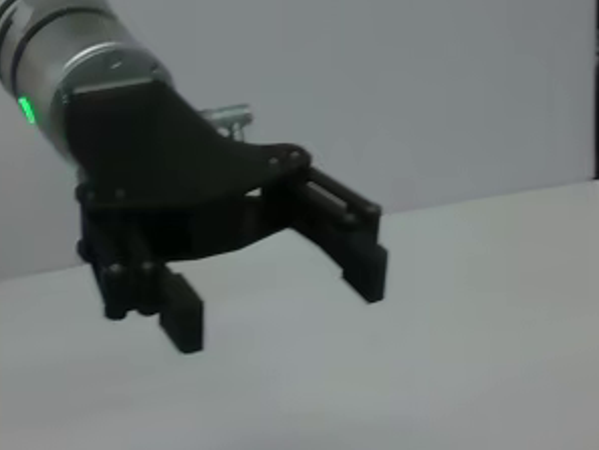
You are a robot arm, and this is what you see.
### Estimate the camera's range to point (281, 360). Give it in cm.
approximately 77.3 centimetres

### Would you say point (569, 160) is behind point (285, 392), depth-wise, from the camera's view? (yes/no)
yes

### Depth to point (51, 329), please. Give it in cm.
approximately 83.5 centimetres

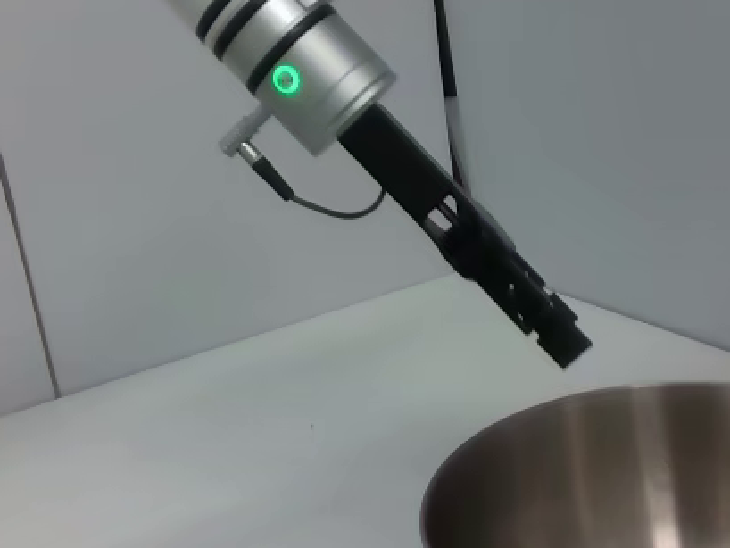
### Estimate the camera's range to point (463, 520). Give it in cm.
approximately 50.9 centimetres

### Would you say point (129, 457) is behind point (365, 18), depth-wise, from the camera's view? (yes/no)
no

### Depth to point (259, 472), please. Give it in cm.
approximately 71.6 centimetres

